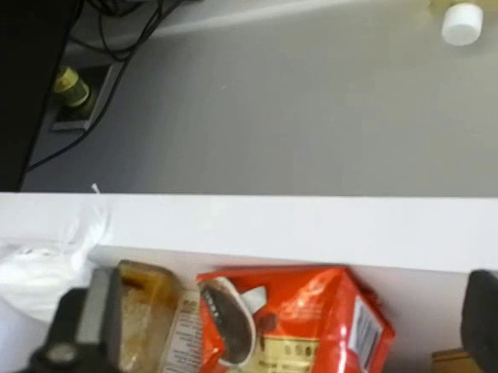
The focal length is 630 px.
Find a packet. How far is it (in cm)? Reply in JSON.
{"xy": [297, 334], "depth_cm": 33.5}
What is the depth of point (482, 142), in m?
0.525
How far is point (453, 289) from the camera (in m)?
0.318
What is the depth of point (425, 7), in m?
0.615
